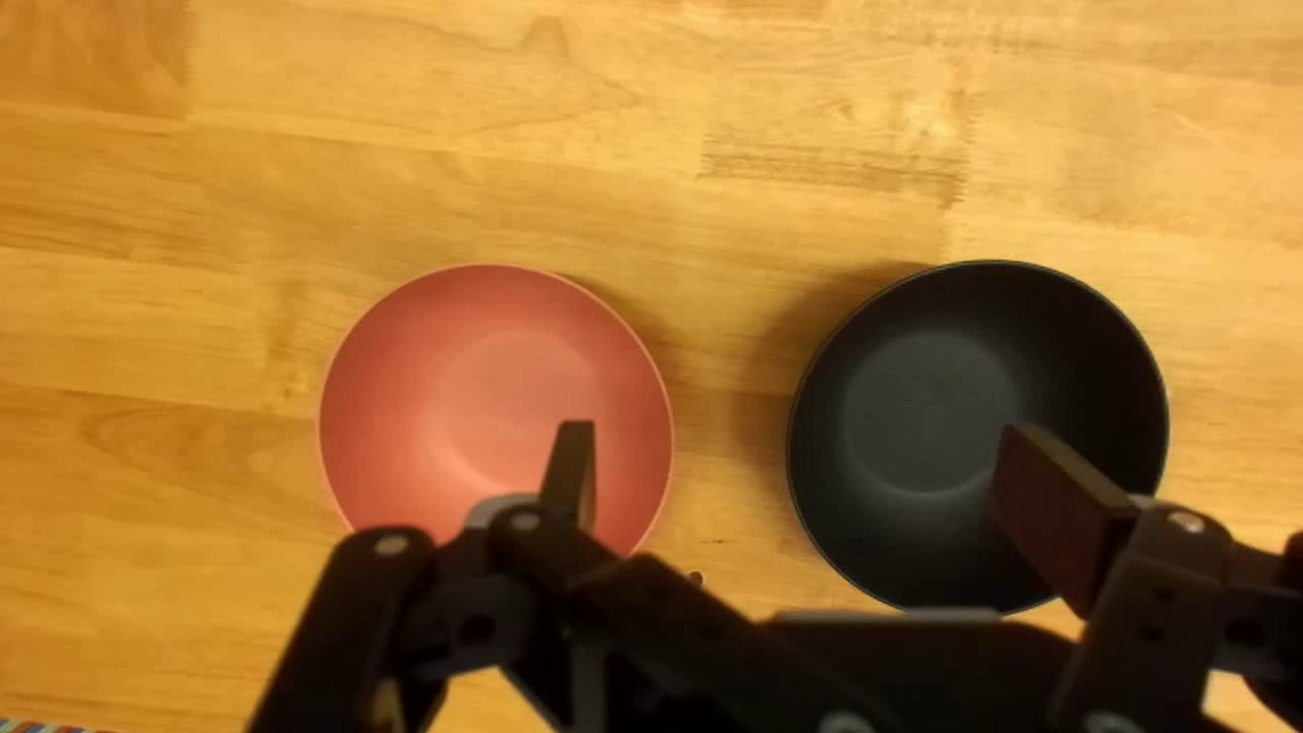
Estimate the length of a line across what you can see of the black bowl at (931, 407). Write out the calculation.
Real size ≈ 17.5 cm
Edges: (840, 573), (1104, 297)
Size in the image = √((1104 - 840)² + (573 - 297)²) = 382 px
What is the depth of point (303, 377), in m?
0.417
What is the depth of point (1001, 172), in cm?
37.9
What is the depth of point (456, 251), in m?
0.399
